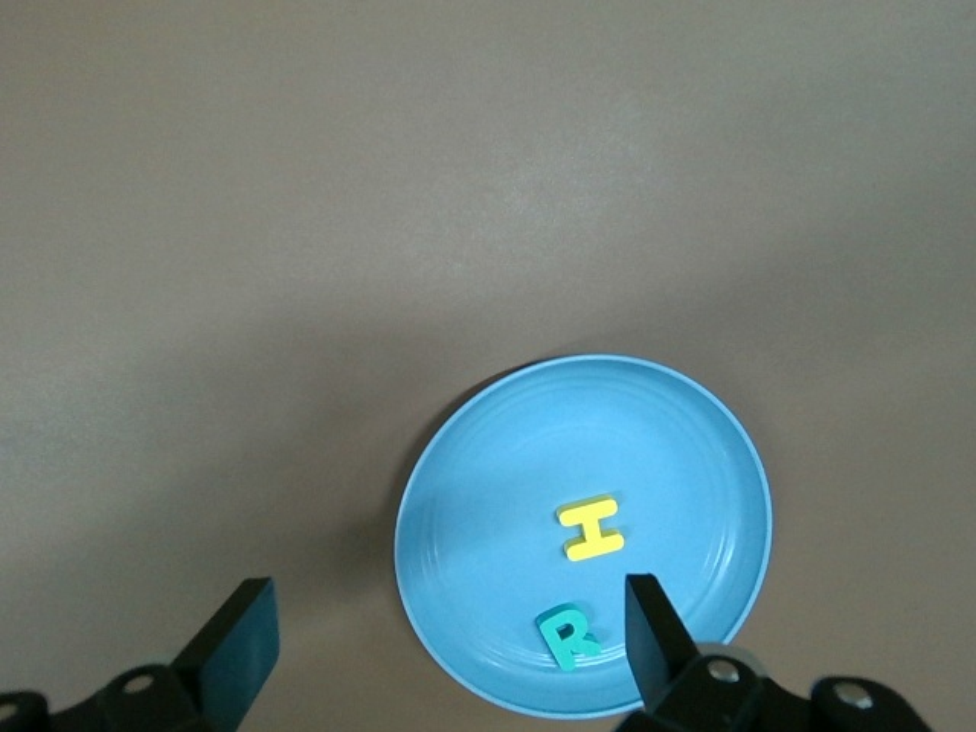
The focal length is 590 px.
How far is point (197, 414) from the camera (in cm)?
29.6
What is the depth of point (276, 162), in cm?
28.4
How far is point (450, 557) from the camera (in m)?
0.313
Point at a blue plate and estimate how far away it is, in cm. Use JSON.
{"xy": [577, 427], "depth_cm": 31.2}
